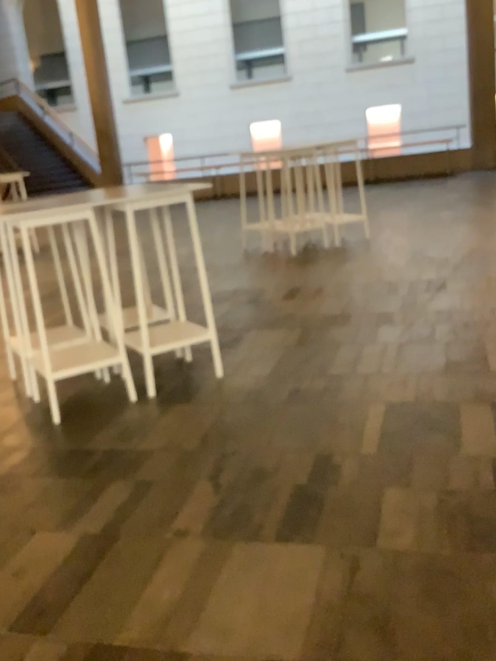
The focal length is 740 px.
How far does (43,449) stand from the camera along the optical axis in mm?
3740

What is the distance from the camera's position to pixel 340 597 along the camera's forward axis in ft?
7.75

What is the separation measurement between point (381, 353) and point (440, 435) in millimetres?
1221

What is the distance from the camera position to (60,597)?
8.21 ft

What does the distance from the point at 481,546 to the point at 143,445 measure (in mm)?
1715

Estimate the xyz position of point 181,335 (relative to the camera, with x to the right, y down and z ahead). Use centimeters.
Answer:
(-41, 3, 457)

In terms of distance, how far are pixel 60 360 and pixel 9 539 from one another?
1.65 m

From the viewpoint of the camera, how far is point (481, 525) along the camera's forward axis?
2.68m

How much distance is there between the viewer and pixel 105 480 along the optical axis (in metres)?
3.33

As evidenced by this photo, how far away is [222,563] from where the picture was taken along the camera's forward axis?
262 cm

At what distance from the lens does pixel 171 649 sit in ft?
7.24

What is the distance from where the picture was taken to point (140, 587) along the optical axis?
252 centimetres

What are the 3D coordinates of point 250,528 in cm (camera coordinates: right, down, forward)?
(1, 75, 283)

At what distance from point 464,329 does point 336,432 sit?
1637 mm

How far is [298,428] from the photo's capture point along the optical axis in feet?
12.0

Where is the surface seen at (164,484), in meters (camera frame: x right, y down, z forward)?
(-0.37, 0.67, 3.25)
